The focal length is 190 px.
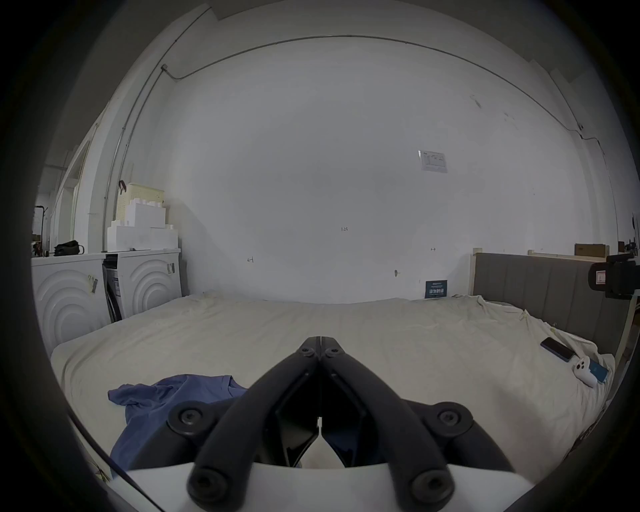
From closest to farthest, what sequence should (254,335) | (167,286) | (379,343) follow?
(379,343)
(254,335)
(167,286)

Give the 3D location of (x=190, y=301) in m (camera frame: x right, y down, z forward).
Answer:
(-0.822, 0.283, 0.994)

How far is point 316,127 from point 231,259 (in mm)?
1141

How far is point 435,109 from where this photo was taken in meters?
1.050

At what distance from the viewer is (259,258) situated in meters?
1.248

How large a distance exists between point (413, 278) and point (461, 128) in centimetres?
133.5

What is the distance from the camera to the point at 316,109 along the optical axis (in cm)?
115.2

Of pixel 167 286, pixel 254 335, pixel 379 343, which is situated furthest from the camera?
pixel 167 286

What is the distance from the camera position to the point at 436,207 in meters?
1.112

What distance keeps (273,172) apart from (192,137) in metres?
1.018

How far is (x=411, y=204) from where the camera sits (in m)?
1.131

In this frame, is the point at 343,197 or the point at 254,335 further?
the point at 343,197

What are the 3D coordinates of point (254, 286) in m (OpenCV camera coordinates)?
(-0.463, 0.210, 1.260)

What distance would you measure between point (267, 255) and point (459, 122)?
1.918m

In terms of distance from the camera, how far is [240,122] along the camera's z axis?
1216 mm

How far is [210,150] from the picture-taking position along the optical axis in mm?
1253

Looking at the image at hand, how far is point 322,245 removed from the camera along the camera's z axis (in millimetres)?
1200

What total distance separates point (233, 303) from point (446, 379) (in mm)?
1099

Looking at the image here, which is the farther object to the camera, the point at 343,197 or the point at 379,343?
the point at 343,197

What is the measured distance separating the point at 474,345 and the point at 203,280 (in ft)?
5.574

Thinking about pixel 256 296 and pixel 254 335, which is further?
pixel 256 296

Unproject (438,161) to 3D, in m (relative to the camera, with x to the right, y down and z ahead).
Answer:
(0.856, -0.691, 1.090)

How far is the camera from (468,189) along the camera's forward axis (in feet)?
3.518
